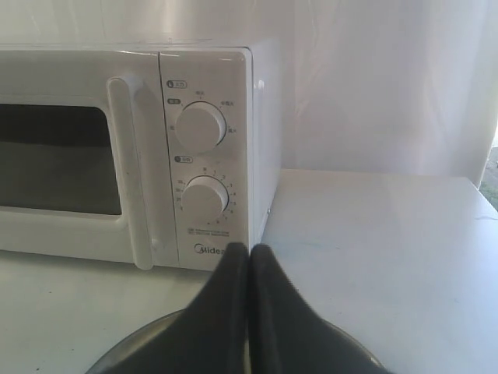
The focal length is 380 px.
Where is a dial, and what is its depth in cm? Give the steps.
Pixel: (200, 127)
Opposite edges: (181, 144), (219, 110)
Apparent size = sqrt((219 - 181)^2 + (144 - 110)^2) = 51 px
Actual size: about 4.5 cm
Depth = focal length * actual size / apparent size = 380 * 4.5 / 51 = 33.5 cm
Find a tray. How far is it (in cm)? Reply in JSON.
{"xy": [128, 346], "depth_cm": 32.8}
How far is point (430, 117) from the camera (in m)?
0.608
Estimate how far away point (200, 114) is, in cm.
31.4
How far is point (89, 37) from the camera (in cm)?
66.2
